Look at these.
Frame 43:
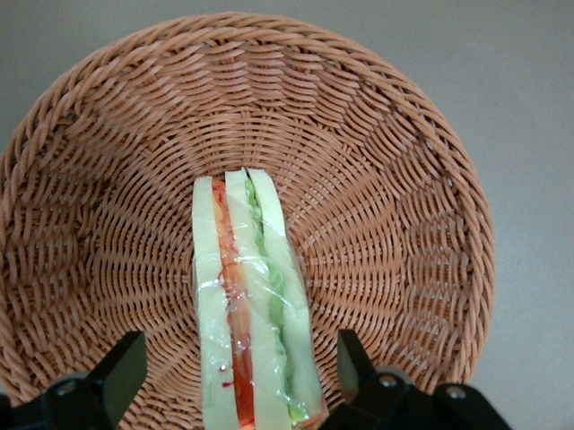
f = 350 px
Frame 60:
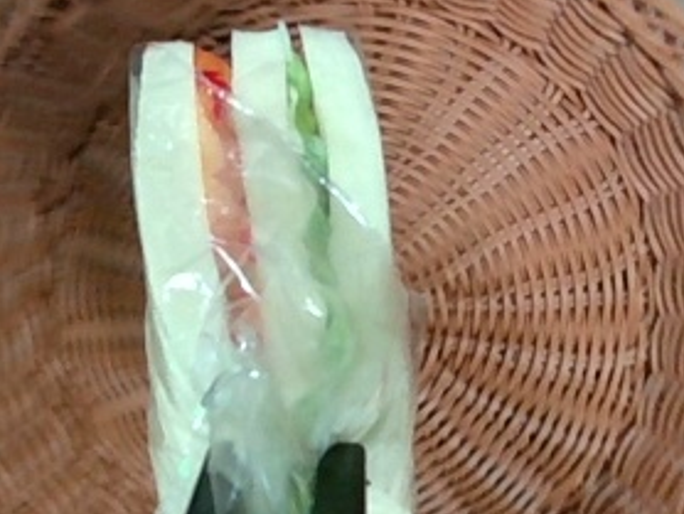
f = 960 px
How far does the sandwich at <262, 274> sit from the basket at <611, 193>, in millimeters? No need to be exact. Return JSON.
{"value_mm": 193}

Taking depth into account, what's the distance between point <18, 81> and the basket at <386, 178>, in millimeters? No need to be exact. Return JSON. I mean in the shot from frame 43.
{"value_mm": 258}

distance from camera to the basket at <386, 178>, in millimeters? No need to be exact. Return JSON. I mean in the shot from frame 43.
{"value_mm": 229}

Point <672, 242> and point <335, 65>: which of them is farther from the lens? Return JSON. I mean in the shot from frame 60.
{"value": "point <672, 242>"}

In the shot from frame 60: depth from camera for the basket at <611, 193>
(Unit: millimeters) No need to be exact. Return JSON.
{"value_mm": 316}

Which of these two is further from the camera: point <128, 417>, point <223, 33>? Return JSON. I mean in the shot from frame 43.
{"value": "point <128, 417>"}

